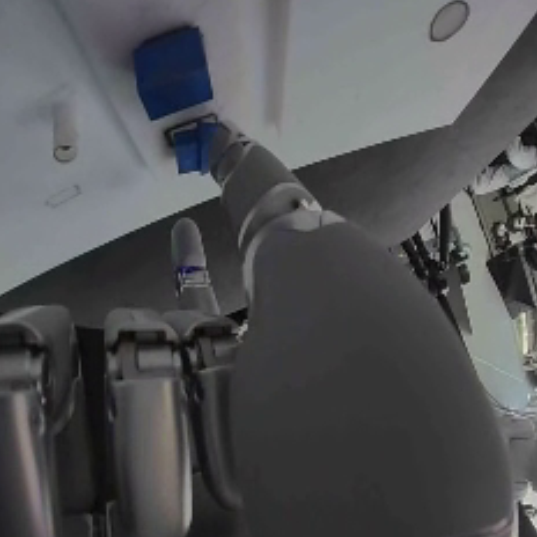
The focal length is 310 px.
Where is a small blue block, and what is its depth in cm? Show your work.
Position in the image: (170, 70)
Edge pixels: (162, 36), (181, 110)
Apparent span = sqrt((181 - 162)**2 + (110 - 36)**2) = 76 px
Physical span ~ 2.0 cm
Distance from the camera = focal length * physical span / apparent span = 310 * 2.0 / 76 = 8.2 cm
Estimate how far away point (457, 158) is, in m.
0.31
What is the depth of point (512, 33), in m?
0.13
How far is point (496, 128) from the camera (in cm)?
26.6
